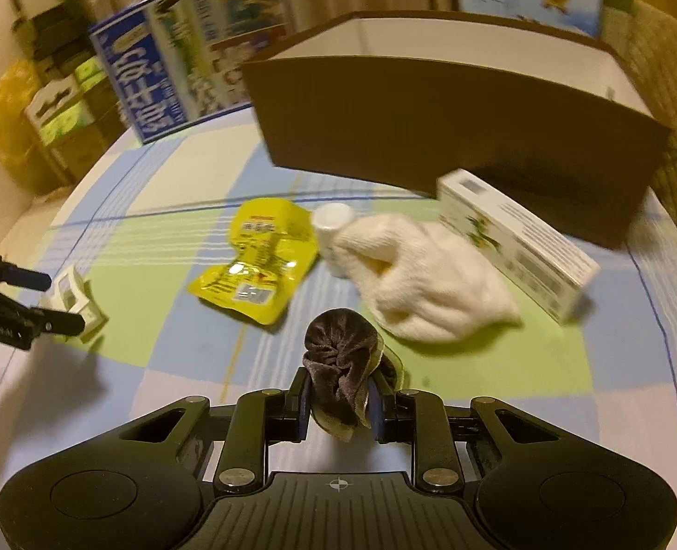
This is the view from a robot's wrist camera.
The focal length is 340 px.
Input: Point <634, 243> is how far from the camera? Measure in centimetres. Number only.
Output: 22
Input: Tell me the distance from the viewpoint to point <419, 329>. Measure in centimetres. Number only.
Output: 18
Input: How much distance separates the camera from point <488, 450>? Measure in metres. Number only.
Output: 0.07
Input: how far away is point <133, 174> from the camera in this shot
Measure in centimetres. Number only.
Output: 42
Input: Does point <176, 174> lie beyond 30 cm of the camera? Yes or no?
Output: yes
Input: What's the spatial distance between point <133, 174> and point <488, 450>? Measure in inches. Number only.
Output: 20
